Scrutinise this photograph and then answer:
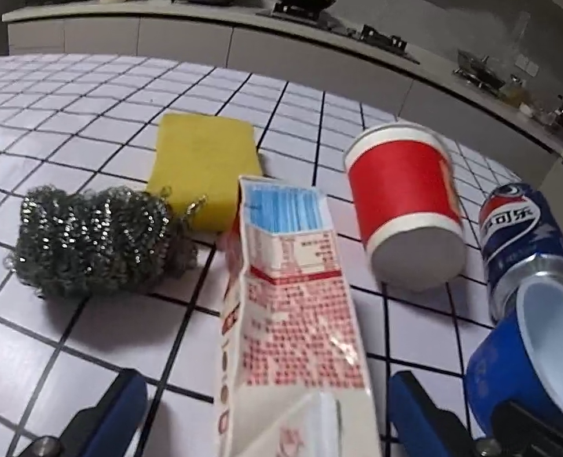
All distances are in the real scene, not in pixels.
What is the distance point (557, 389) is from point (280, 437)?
0.556ft

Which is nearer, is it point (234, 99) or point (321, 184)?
point (321, 184)

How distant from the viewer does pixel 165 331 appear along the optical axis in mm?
134

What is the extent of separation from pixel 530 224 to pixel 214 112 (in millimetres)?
265

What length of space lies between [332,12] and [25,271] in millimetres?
1978

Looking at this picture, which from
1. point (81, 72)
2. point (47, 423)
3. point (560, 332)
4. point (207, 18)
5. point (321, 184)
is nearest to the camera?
point (47, 423)

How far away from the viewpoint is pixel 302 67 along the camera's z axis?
1377 millimetres

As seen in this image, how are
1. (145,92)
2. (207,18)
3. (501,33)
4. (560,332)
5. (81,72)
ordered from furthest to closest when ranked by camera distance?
(501,33) → (207,18) → (81,72) → (145,92) → (560,332)

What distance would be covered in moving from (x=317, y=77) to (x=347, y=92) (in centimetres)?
14.1

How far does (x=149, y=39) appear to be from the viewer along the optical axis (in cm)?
134.4

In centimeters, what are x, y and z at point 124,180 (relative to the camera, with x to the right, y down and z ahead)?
(-9.6, -3.2, 20.3)

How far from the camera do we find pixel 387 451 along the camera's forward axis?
0.381 feet

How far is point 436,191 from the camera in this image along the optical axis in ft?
0.559

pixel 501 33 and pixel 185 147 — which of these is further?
pixel 501 33

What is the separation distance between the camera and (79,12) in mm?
1240

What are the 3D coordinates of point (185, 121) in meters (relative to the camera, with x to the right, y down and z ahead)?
(-0.063, -0.073, 0.225)

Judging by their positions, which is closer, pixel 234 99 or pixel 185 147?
pixel 185 147

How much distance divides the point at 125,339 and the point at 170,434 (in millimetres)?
44

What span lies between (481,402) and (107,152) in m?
0.268

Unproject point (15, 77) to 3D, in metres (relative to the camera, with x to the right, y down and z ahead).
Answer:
(-0.322, -0.205, 0.322)

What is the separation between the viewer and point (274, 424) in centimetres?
7.0

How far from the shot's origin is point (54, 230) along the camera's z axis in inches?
4.37

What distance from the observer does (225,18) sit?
1.284 meters
